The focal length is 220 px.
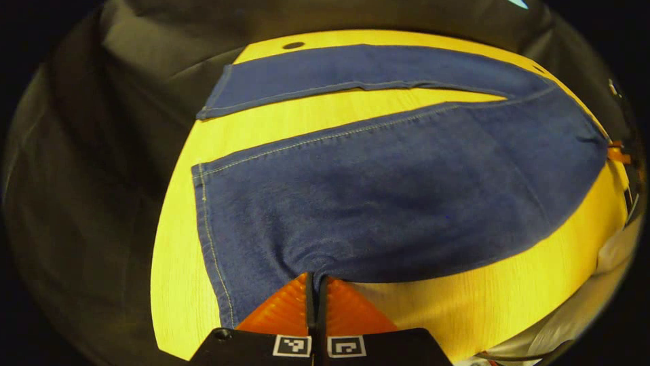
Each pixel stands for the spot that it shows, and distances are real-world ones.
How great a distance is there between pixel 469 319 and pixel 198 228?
22.9 cm

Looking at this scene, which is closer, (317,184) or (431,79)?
(317,184)

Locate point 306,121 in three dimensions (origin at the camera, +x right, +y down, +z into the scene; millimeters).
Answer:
(-20, -76, 225)

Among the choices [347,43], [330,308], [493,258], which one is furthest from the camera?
[347,43]

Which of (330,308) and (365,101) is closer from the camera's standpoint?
(330,308)

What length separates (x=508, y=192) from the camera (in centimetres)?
14.1

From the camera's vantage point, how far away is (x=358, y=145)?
190 mm

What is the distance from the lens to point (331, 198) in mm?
163

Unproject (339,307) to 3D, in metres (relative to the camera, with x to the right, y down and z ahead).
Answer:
(0.008, 0.070, 0.092)

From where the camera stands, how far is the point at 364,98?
241 millimetres

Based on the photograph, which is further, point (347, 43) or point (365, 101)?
point (347, 43)

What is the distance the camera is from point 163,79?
1.521 ft

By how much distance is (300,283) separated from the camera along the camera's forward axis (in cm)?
11.6

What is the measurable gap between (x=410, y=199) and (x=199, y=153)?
224mm

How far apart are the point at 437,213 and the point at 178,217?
0.225 meters

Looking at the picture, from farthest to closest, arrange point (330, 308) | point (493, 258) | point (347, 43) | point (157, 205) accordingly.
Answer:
point (157, 205)
point (347, 43)
point (493, 258)
point (330, 308)

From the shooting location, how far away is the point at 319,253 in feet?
0.449

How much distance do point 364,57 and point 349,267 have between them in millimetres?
357

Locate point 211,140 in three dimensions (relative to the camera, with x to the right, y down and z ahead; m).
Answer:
(-0.134, -0.059, 0.229)

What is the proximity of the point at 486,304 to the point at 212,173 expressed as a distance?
269 mm

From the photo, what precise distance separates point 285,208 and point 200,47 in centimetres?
64.5

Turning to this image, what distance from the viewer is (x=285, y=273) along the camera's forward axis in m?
0.131

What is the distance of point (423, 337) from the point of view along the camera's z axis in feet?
0.181
